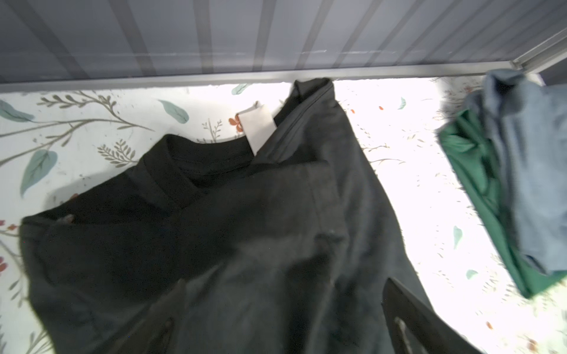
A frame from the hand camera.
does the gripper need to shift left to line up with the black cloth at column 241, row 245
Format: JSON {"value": true}
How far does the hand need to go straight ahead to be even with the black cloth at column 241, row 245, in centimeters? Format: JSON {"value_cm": 4.8}
